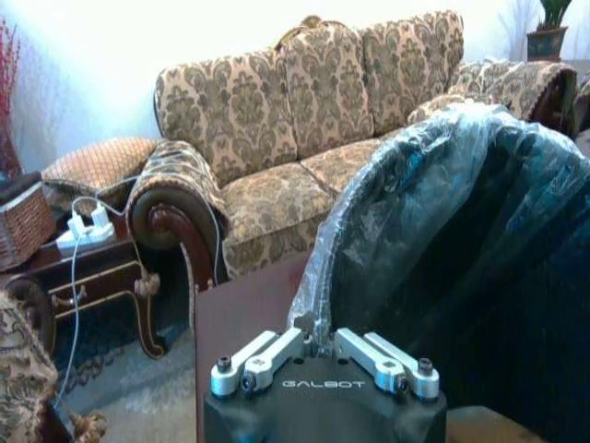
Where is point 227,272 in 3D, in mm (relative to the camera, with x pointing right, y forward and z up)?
(-317, 1337, -161)

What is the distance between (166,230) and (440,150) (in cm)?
117.4

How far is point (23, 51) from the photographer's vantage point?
1.65 meters

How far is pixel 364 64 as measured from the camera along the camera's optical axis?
6.386ft

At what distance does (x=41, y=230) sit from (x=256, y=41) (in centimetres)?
143.4

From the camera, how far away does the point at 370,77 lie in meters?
1.96

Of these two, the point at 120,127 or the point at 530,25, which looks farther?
the point at 530,25

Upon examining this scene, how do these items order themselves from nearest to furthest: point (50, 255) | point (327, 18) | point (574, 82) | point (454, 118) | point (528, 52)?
point (454, 118)
point (50, 255)
point (574, 82)
point (327, 18)
point (528, 52)

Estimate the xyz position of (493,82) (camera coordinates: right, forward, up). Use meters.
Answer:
(1.176, 1.794, 0.639)

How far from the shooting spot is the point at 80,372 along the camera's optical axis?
1.51 metres

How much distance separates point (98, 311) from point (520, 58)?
3533 millimetres

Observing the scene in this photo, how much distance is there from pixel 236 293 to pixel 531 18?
3.20m

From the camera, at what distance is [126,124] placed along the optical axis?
1.88 metres

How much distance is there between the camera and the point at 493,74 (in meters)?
1.83

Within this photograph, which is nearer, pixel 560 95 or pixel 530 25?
pixel 560 95

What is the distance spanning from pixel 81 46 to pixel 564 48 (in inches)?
156.89

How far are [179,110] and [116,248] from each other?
0.69m

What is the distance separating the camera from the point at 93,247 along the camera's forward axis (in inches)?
49.60

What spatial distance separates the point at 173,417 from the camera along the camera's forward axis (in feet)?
4.07

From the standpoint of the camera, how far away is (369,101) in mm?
1971

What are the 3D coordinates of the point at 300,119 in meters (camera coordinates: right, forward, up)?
(0.010, 1.864, 0.488)

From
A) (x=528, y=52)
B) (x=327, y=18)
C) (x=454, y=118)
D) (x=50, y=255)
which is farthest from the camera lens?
(x=528, y=52)

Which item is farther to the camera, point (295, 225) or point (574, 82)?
point (574, 82)
